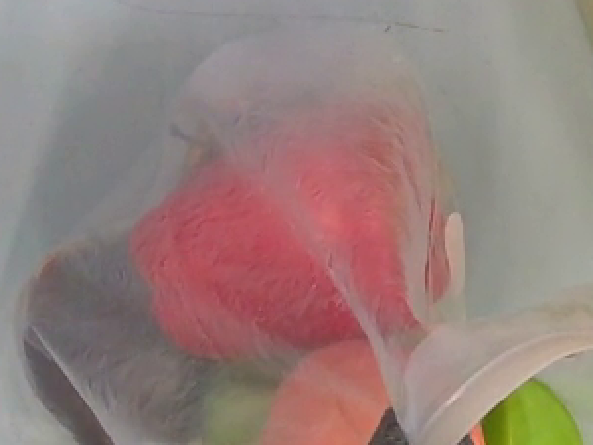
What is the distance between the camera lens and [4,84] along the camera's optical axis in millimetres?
371

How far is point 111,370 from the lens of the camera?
0.289 metres

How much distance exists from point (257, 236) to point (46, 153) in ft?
0.494

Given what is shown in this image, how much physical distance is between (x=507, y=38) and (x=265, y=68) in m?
0.109

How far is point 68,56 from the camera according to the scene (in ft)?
1.224

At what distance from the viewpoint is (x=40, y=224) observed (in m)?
0.367

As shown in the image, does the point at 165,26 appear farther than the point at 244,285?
Yes

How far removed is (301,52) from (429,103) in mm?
59

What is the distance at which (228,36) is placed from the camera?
37.7 centimetres

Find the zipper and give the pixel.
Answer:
(582, 313)

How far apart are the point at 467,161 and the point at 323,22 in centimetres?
8.6

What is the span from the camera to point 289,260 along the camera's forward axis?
24.3 cm

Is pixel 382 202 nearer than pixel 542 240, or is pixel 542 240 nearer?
pixel 382 202

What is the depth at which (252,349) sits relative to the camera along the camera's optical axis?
24.8 cm

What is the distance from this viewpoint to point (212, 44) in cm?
37.6

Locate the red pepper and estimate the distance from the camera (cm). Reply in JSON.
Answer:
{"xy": [246, 250], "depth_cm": 25.4}

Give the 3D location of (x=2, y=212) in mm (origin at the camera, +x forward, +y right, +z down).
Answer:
(367, -115, -3)

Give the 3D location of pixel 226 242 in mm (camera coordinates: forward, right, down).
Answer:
(258, -20, 6)

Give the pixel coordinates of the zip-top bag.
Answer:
(372, 289)
